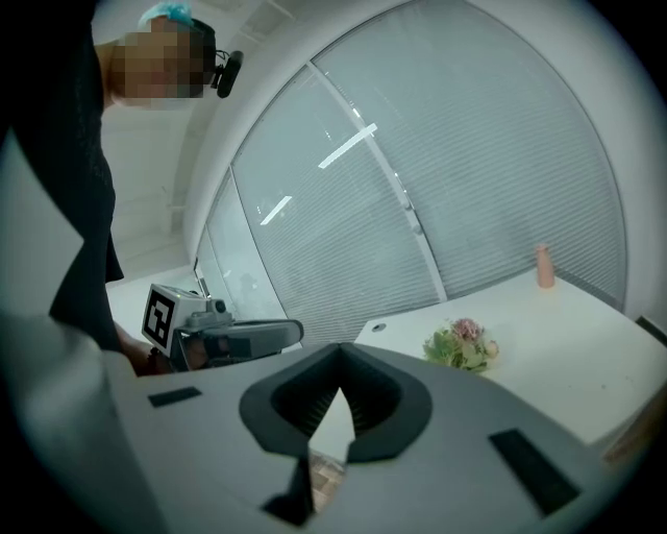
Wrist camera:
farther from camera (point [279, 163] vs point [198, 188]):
point [198, 188]
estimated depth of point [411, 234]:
64.0 centimetres
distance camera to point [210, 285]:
229.2 centimetres
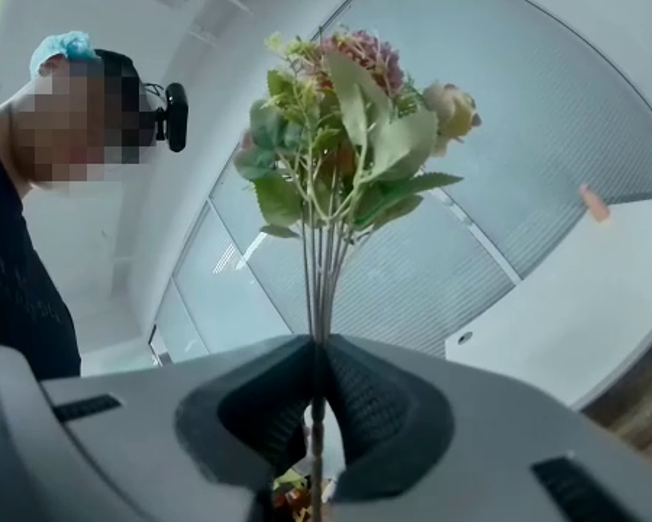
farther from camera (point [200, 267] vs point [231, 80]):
point [200, 267]
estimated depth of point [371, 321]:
108.6 centimetres
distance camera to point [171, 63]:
113.7 centimetres
